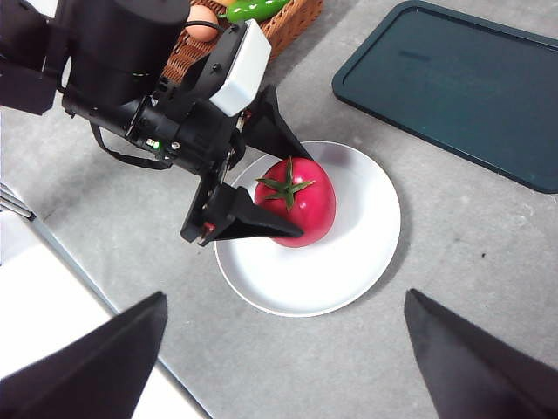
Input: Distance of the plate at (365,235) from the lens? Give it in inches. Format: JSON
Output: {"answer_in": 14.7}
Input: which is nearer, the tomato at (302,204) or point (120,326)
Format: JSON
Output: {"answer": "point (120,326)"}
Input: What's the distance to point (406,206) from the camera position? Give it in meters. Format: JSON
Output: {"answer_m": 0.378}
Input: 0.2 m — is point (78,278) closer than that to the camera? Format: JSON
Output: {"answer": false}
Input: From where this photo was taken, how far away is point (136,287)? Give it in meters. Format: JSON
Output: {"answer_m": 0.425}
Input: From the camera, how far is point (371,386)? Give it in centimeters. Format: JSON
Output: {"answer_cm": 32.0}
